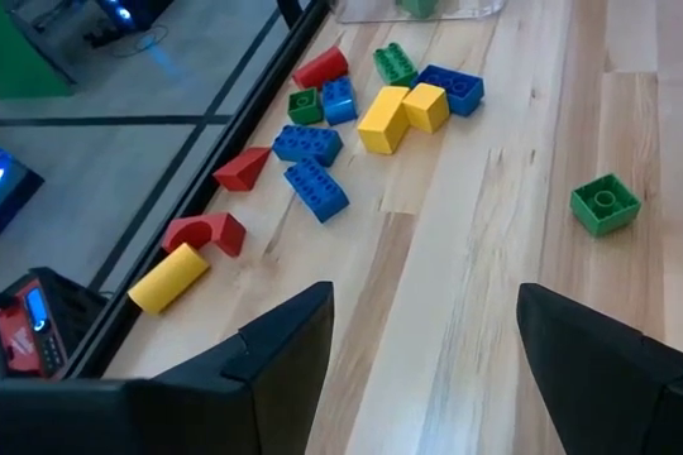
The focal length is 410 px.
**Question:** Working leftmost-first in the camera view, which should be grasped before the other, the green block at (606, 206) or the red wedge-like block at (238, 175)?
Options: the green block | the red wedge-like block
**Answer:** the red wedge-like block

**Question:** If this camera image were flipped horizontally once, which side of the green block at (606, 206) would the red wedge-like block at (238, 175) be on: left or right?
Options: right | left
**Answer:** right

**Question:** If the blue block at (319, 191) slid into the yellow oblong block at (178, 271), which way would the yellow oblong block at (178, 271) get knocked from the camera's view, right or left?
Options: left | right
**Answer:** left

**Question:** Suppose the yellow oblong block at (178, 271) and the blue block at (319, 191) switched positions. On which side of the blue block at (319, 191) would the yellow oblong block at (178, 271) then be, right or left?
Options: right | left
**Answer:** right

